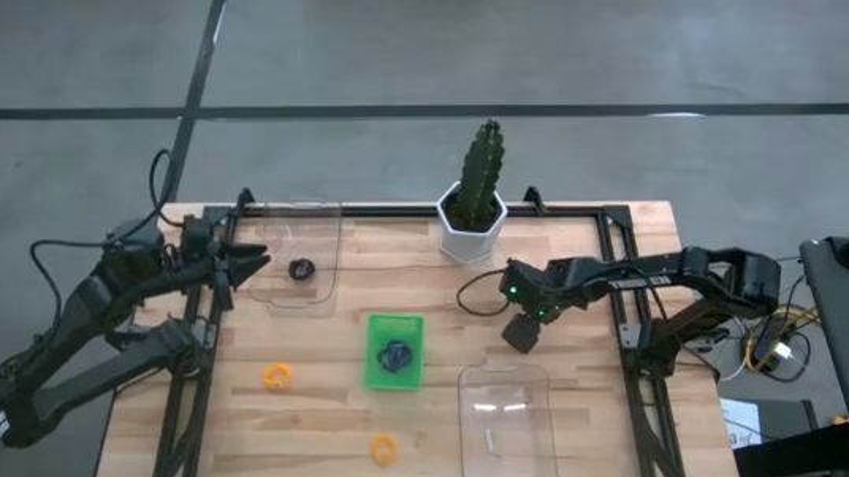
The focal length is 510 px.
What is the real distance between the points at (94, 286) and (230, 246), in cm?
20.5
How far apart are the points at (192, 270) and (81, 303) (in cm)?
15.6
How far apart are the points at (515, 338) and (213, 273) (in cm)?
55.8
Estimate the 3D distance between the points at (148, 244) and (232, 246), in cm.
16.1
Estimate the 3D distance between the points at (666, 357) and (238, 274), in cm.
74.1
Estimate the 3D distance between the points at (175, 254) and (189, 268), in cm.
3.3
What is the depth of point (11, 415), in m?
0.718
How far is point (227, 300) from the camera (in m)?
0.763
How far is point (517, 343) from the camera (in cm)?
97.3
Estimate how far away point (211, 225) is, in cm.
76.4
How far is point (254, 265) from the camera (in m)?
0.828
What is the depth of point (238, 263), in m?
0.786
